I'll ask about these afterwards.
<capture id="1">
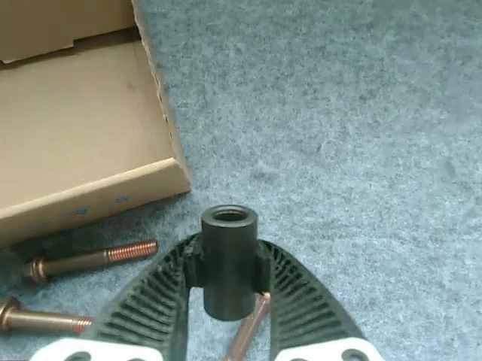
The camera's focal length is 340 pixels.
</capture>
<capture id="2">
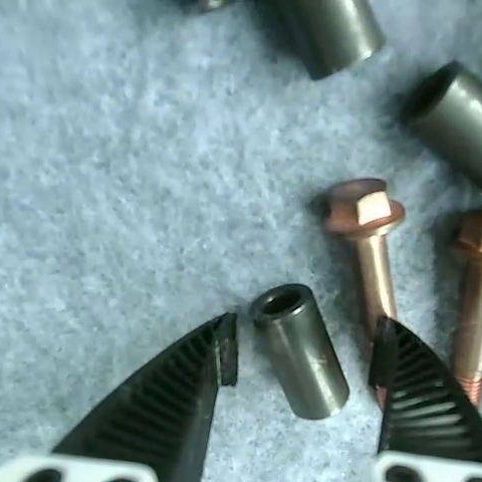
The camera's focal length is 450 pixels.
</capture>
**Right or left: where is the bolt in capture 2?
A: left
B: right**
B

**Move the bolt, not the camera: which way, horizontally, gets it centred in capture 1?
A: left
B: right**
B

